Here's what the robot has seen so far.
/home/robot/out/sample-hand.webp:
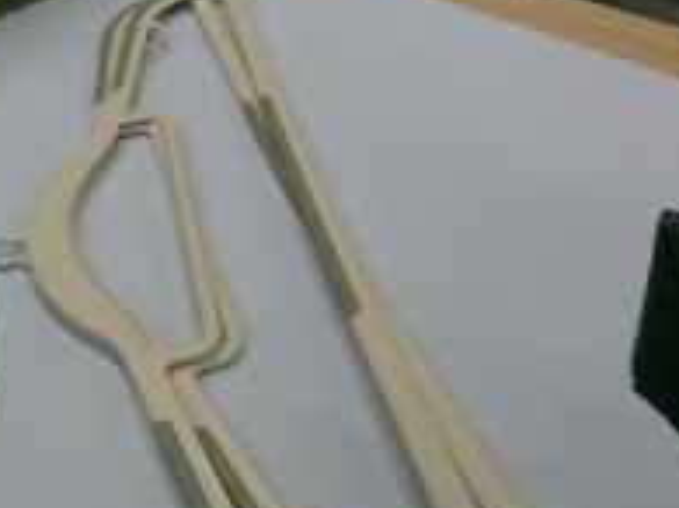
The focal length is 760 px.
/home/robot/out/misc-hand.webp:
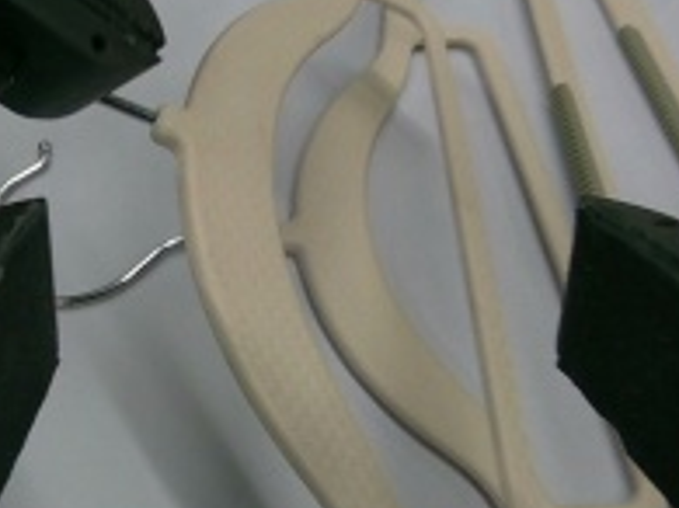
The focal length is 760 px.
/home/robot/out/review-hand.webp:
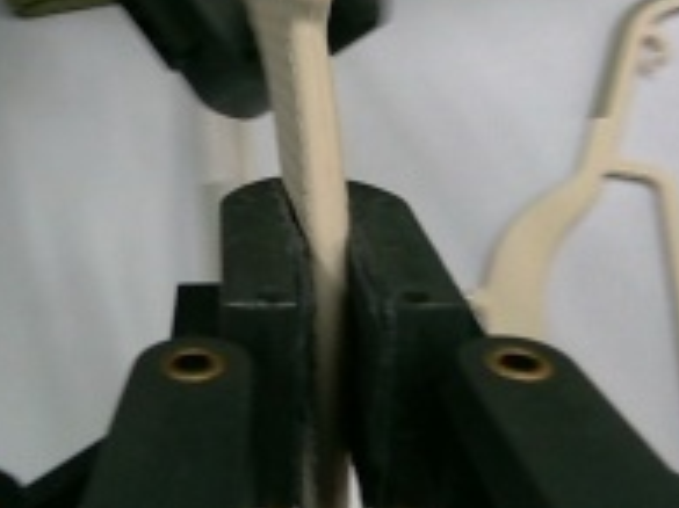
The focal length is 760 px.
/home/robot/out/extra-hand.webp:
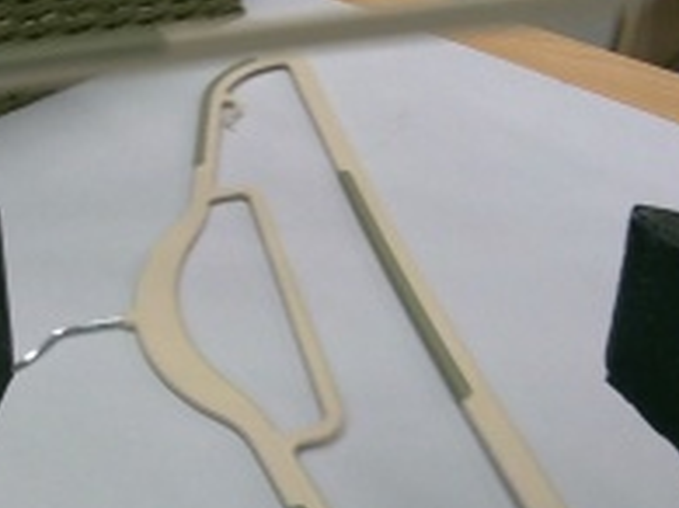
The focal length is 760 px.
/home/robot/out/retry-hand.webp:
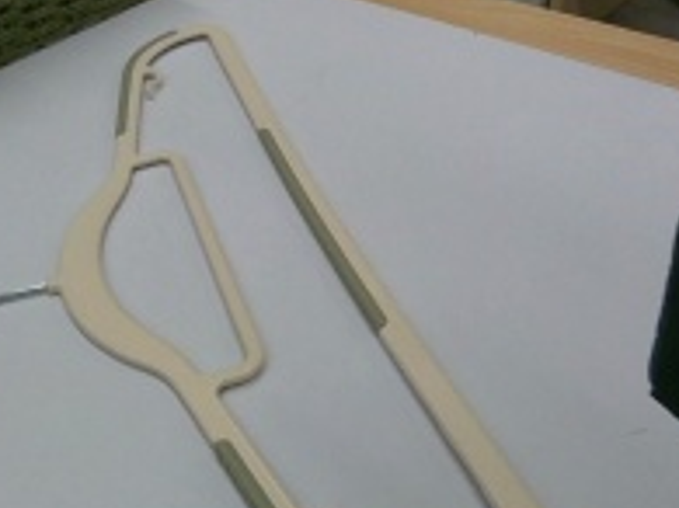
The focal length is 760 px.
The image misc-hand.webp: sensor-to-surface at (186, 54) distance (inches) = 9
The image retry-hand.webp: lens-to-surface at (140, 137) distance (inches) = 16
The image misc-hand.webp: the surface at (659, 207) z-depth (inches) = 9
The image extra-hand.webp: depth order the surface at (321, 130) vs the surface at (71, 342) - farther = surface at (321, 130)
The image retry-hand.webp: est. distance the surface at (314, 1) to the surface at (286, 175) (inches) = 8
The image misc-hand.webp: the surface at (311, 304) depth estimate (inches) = 7
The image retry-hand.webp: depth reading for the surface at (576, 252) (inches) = 13
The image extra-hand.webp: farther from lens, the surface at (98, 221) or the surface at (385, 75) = surface at (385, 75)
